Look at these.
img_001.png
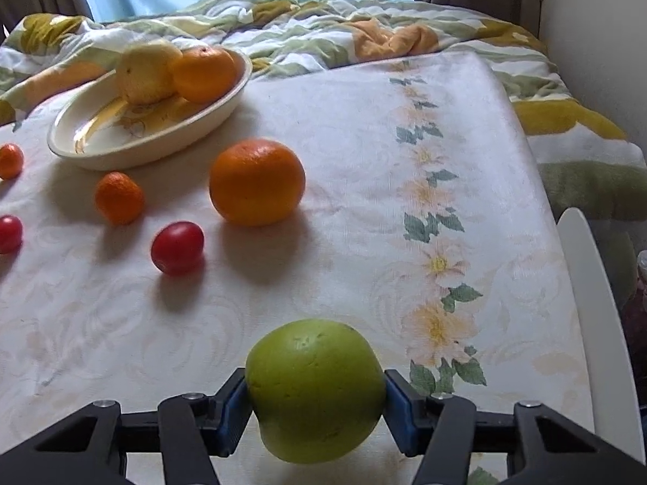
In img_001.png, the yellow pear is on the left.
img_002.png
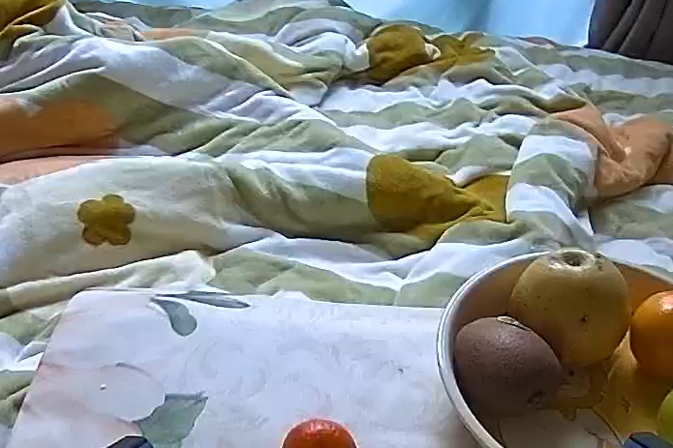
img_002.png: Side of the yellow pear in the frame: right.
